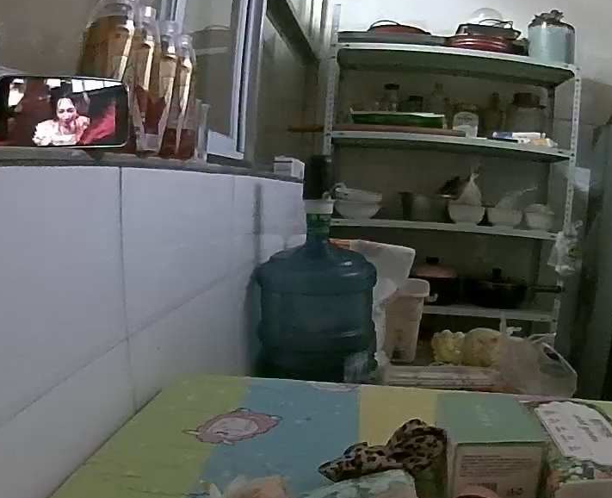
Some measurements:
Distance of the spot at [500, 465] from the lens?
About 0.31 m
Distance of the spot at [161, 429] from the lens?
About 0.49 m
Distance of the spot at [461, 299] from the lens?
About 2.13 m
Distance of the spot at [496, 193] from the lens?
About 2.24 m
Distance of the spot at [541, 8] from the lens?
About 2.24 m
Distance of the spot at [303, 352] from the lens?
About 1.14 m
